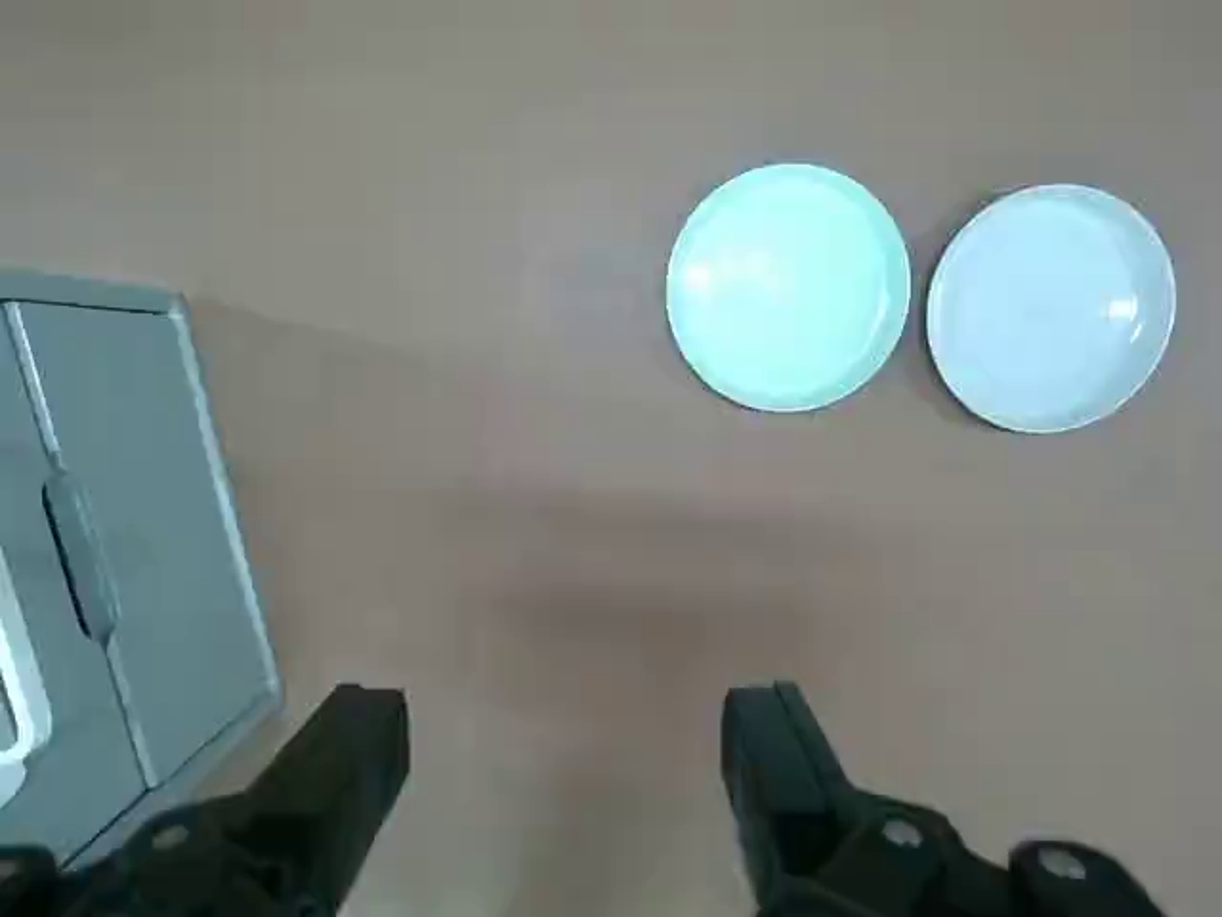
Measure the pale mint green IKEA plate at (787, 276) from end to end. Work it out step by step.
Real size ~ 18.4 cm
Opposite edges: (788, 165), (788, 409)
Apparent size = 409 - 165 = 244 px
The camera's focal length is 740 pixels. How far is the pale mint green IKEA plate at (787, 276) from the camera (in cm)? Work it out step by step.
Distance from the camera = focal length * real size / apparent size = 740 * 18.4 / 244 = 55.8 cm
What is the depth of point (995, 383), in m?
0.579
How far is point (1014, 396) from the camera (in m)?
0.579
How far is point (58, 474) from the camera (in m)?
0.441
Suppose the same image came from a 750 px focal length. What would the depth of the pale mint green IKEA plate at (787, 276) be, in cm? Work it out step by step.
Distance from the camera = focal length * real size / apparent size = 750 * 18.4 / 244 = 56.6 cm
